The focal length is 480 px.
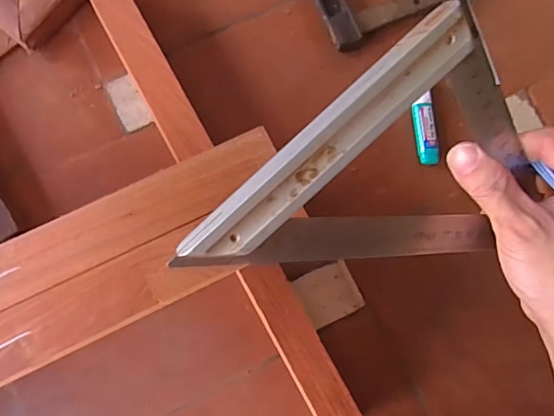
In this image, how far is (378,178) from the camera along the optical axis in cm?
56.0

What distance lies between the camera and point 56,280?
414 millimetres

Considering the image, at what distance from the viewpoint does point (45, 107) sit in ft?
1.815

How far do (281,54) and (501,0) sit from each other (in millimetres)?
280

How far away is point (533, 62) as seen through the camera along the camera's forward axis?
617 millimetres

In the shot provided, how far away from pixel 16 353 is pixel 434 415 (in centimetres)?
43.2

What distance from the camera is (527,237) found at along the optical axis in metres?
0.268

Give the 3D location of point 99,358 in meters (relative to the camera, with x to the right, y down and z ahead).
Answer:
(-0.192, 0.164, 0.496)

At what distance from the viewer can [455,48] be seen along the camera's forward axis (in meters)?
0.243

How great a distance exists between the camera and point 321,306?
53.2 centimetres

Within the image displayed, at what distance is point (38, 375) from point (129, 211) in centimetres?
21.9

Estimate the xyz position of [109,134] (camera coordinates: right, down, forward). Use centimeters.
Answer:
(-19.3, -8.1, 55.6)

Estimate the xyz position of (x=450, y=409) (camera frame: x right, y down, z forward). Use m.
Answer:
(0.194, 0.228, 0.521)

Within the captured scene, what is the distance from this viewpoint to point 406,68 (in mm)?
237

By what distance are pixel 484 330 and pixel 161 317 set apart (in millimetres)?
358

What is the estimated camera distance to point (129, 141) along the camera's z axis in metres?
0.555

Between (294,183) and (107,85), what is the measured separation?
0.412 meters

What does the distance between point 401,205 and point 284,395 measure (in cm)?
25.2
